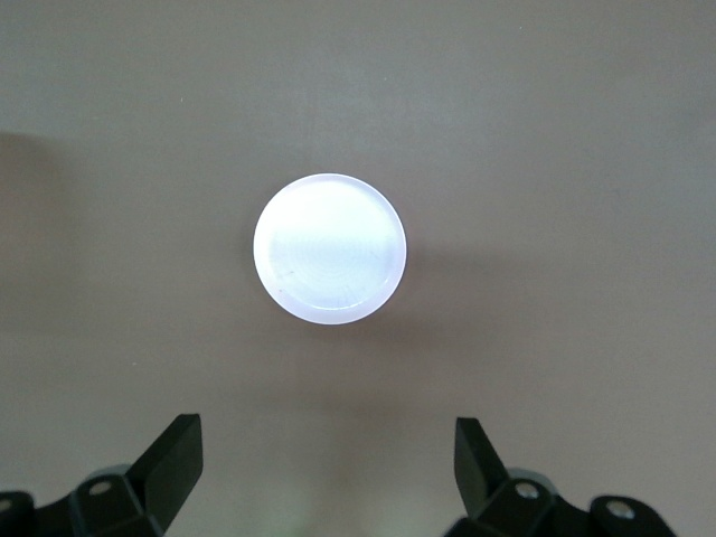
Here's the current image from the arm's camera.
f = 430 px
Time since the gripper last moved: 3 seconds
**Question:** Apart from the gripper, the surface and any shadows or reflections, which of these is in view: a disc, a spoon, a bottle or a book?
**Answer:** Disc

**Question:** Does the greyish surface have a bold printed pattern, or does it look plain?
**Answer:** Plain, with soft shadows

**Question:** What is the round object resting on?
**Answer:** It is resting on a plain greyish-brown surface.

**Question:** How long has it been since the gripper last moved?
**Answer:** 3 seconds

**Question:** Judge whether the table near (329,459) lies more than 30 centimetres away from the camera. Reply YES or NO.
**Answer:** YES

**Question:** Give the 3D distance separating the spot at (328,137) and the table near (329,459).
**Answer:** roughly 43.0 centimetres

